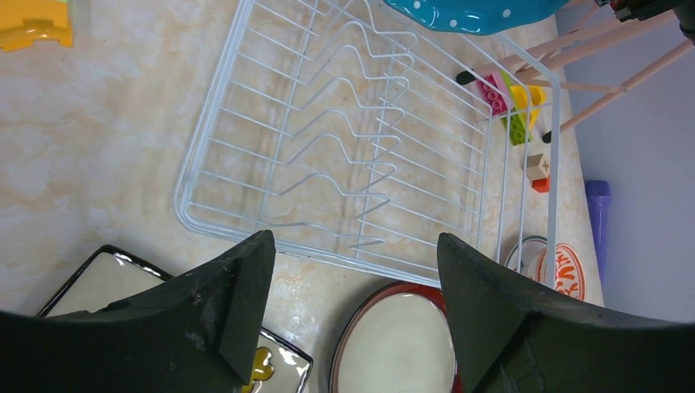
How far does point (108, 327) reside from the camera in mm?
50

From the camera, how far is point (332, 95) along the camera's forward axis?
16.22 inches

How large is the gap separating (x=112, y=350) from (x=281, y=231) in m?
0.309

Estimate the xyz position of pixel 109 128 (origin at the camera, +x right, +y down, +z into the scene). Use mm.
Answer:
(-201, -56, 289)

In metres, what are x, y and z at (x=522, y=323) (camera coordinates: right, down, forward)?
(0.035, 0.027, 0.074)

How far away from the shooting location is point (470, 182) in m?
0.525

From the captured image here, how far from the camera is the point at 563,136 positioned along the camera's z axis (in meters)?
0.693

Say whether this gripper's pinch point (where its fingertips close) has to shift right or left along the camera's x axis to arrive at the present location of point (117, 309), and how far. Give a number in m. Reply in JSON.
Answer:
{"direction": "left", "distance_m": 0.046}

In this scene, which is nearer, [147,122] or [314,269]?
[147,122]

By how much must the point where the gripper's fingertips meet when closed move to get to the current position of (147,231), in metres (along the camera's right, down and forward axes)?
(-0.172, 0.010, 0.145)

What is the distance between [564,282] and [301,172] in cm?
45.3

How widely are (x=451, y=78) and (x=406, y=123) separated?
0.126m

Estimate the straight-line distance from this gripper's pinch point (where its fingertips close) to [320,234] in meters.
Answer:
0.235

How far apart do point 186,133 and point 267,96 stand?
0.288 ft

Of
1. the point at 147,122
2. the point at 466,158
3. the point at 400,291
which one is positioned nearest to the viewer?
the point at 147,122

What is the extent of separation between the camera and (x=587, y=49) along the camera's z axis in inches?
19.70

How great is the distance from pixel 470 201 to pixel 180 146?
15.21 inches

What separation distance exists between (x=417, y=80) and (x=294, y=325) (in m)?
0.354

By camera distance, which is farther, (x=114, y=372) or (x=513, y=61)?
(x=513, y=61)

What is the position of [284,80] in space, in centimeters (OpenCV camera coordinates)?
(-7.4, -12.5, 38.2)

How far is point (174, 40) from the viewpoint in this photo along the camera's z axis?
0.325 m

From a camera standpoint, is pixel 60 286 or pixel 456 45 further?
pixel 456 45

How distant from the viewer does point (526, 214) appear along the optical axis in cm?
59.0

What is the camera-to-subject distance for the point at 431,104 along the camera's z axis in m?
0.500

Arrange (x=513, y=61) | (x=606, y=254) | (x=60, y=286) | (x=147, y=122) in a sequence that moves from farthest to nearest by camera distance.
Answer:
(x=606, y=254) → (x=513, y=61) → (x=147, y=122) → (x=60, y=286)

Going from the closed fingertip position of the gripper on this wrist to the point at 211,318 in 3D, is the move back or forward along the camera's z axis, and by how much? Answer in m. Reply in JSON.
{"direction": "back", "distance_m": 0.064}

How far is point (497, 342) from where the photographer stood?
0.086m
